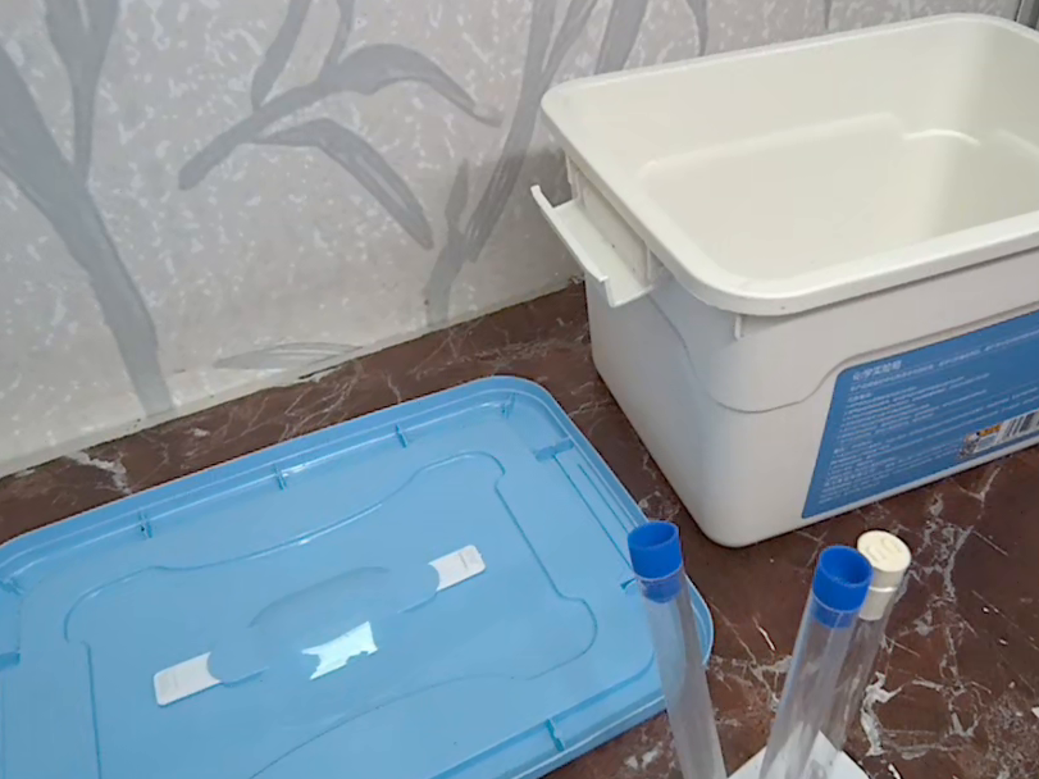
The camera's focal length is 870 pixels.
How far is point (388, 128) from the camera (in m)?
0.579
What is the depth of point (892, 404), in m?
0.427
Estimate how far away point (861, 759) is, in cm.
38.5
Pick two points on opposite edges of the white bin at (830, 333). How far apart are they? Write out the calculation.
Real span ≈ 26.6 cm
Edge pixels: (861, 31), (1008, 451)
Apparent span = sqrt((1008 - 861)^2 + (451 - 31)^2) = 445 px
